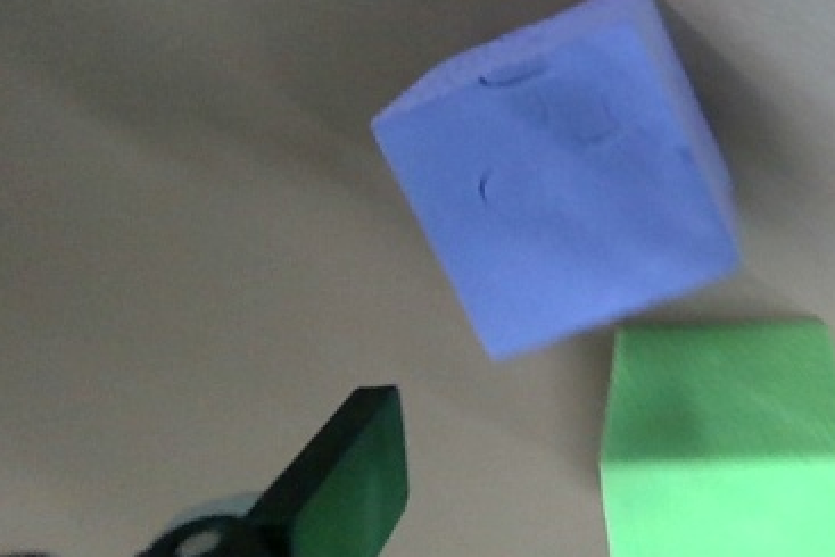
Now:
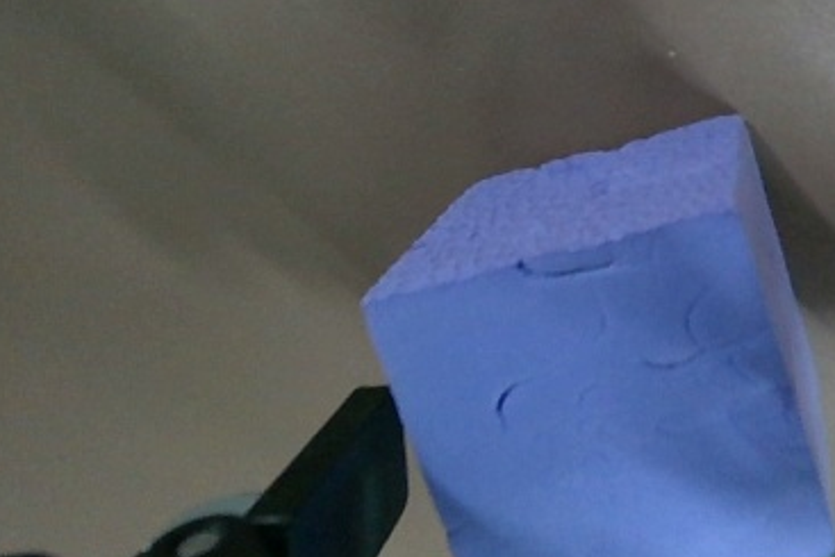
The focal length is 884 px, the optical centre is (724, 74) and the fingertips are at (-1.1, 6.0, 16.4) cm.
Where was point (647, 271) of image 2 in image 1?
[573, 72]
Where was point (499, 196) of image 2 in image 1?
[463, 59]
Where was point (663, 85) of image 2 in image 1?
out of view
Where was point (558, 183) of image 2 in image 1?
[506, 43]
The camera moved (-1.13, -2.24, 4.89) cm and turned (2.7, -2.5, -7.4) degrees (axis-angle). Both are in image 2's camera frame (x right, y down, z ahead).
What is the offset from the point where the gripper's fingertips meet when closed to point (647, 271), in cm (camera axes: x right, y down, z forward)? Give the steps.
Same point in image 1: (573, 72)
Lens distortion: small
Corrected for the turn = (573, 72) rotated by (-2.7, 2.5, 7.4) degrees = (611, 97)
Parallax in y = 97 - 271 = -174 px
Pixels from centre = 97 - 74 = 23 px
Depth = (focal length · move down - pixels from centre · move ahead) / parallax = (884 · (-2.24) - 23 · 4.89) / (-174) = (-1980.16 - 112.47) / (-174) = -2092.63 / (-174) = 12.0 cm
Right of the camera = (x - centre x) · depth / focal length = (647 - 724) · 12.0 / 884 = -1.0 cm
Down from the camera = (y - centre y) · depth / focal length = (271 - 74) · 12.0 / 884 = 2.7 cm
From the fingertips = (right, down, depth) - fingertips = (-1.0, 2.7, 12.0) - (-1.1, 6.0, 16.4) = (0.1, -3.3, -4.4) cm
Would the fingertips close on that exact spot? no
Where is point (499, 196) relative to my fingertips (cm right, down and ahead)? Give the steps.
Same point in image 1: (463, 59)
Lens distortion: small
Corrected for the turn = (463, 59) rotated by (-2.7, 2.5, 7.4) degrees = (506, 70)
Parallax in y = 70 - 196 = -126 px
Pixels from centre = 70 - 74 = -4 px
Depth = (focal length · move down - pixels from centre · move ahead) / parallax = (884 · (-2.24) - (-4) · 4.89) / (-126) = (-1980.16 - (-19.56)) / (-126) = -1960.6 / (-126) = 15.6 cm
Right of the camera = (x - centre x) · depth / focal length = (499 - 724) · 15.6 / 884 = -4.0 cm
Down from the camera = (y - centre y) · depth / focal length = (196 - 74) · 15.6 / 884 = 2.2 cm
From the fingertips = (right, down, depth) - fingertips = (-4.0, 2.2, 15.6) - (-1.1, 6.0, 16.4) = (-2.9, -3.8, -0.8) cm
Would the fingertips close on that exact spot? no
